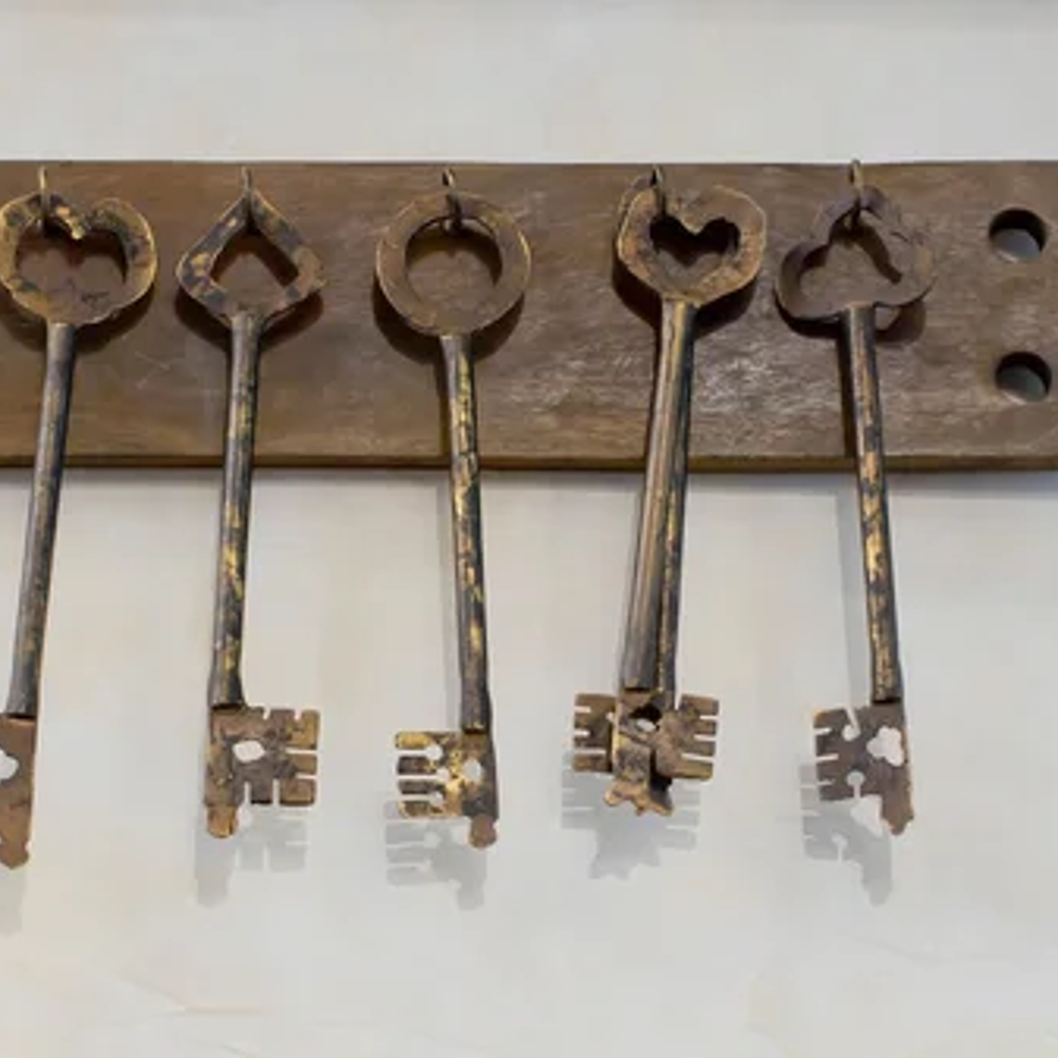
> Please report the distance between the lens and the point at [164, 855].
0.864 meters
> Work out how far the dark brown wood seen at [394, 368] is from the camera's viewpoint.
0.884 meters
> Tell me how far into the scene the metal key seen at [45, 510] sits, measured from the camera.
0.850 meters
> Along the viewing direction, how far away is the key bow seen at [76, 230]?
0.880 meters
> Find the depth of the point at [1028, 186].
0.900 meters
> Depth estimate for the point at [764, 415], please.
0.884 meters
